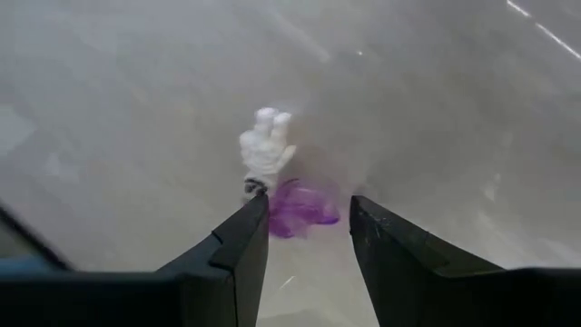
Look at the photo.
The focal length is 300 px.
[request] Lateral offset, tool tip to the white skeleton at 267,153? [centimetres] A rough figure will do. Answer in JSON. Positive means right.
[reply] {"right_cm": -2}
